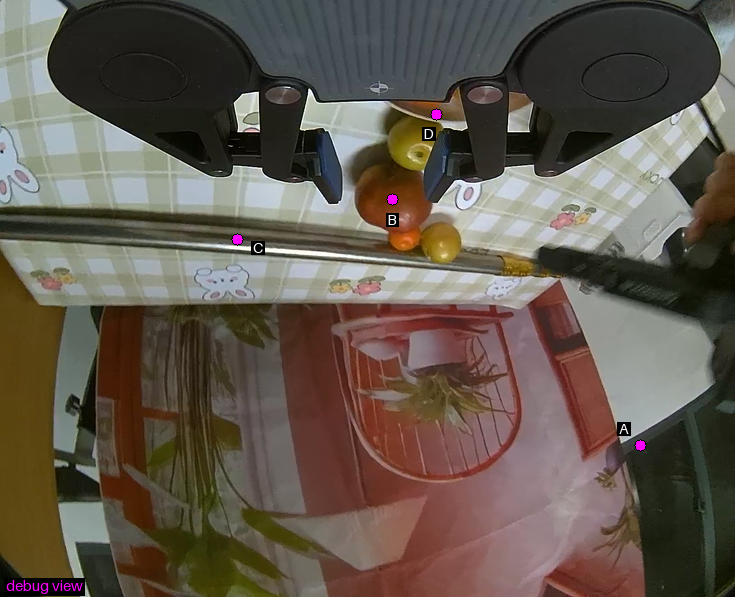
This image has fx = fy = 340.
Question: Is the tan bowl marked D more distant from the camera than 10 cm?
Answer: yes

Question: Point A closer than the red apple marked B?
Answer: no

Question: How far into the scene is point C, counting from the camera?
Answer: 31.2 cm

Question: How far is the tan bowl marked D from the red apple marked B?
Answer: 7.9 cm

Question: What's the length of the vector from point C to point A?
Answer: 164.5 cm

